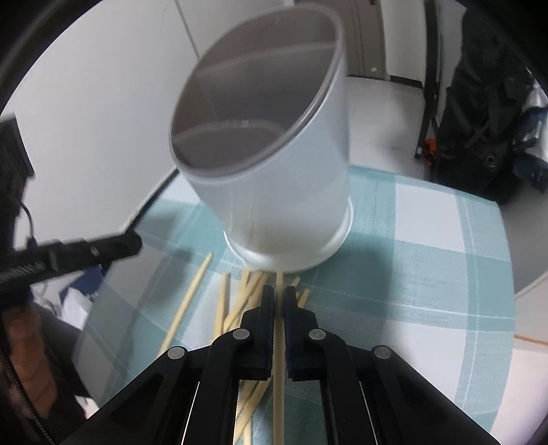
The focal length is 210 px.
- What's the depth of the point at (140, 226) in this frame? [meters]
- 0.244 meters
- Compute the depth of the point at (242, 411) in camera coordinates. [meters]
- 0.110 meters
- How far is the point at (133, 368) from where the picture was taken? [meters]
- 0.138 meters
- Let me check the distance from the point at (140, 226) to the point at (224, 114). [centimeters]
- 20.5 centimeters
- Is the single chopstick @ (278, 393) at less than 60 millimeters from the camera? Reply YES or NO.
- NO
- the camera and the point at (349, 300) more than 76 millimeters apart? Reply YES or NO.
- YES
